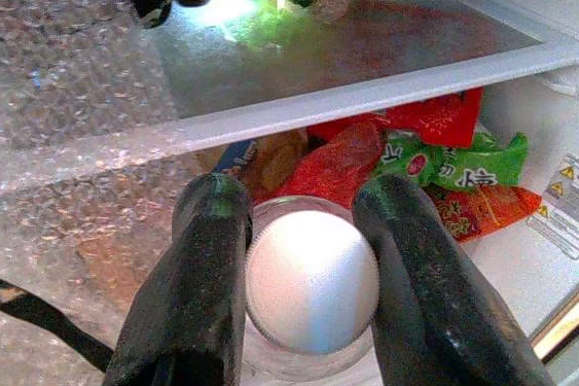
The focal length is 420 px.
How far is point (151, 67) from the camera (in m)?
0.208
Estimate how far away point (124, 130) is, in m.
0.210
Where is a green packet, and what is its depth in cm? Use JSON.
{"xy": [481, 165], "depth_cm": 43.4}
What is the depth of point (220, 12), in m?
0.490
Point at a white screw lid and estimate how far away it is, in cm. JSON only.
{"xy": [313, 266], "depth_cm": 7.8}
